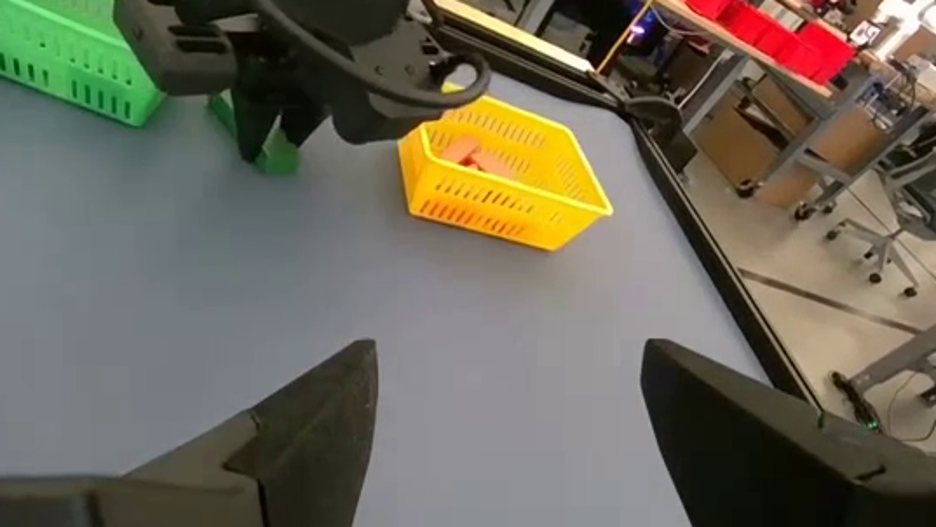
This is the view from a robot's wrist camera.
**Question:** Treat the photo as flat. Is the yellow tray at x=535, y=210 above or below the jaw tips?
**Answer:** above

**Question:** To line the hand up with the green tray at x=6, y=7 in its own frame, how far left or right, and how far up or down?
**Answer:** 8.7 inches left, then 3.0 inches up

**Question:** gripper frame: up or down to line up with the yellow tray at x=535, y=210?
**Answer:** down

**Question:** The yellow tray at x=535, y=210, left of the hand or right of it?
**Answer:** right

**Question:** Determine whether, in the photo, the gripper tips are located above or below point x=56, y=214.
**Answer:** below

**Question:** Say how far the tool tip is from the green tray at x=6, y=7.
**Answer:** 11.9 inches

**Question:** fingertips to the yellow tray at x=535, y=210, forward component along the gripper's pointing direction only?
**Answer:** 11.1 inches

